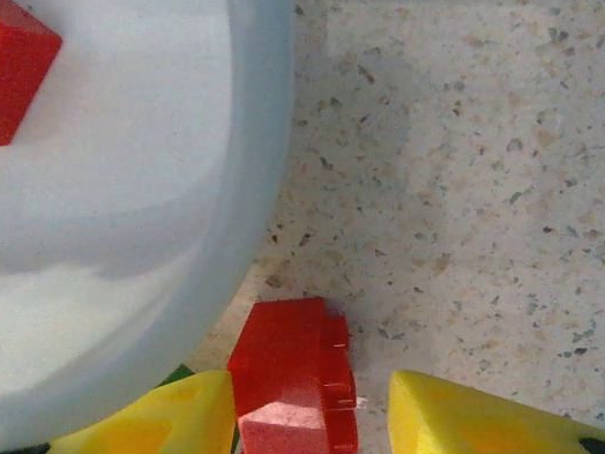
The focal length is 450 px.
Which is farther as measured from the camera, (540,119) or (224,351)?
(224,351)

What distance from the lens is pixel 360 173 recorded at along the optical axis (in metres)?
0.111

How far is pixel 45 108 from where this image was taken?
0.112m

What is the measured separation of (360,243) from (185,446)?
6.7 centimetres

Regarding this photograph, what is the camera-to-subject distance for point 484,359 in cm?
12.1

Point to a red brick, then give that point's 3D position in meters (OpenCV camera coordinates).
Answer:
(284, 381), at (-0.004, 0.032, 0.094)

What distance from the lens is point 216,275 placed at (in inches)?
2.03

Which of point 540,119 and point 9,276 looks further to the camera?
point 9,276

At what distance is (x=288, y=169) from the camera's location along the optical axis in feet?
0.367

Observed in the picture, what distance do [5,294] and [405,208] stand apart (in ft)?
0.372

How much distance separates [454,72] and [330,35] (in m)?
0.029

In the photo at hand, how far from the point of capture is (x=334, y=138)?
4.29 inches

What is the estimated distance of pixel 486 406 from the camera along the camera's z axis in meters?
0.072

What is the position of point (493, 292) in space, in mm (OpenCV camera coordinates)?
(49, 17, 116)

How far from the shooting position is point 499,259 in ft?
0.372

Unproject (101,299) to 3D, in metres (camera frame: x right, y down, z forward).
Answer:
(-0.055, 0.020, 0.123)

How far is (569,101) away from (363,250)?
59 mm

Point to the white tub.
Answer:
(261,185)
